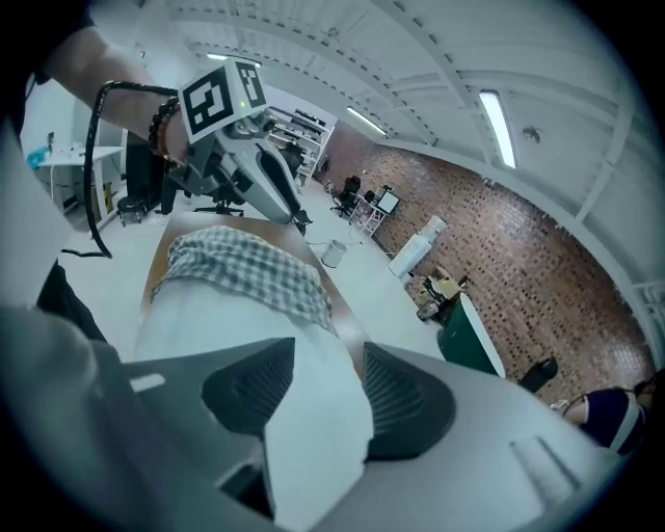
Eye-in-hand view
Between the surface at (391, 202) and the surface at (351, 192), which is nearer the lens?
surface at (391, 202)
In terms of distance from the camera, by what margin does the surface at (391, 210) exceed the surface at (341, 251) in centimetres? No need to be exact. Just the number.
144
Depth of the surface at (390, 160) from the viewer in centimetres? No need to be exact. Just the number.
389
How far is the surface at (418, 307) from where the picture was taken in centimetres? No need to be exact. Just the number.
243
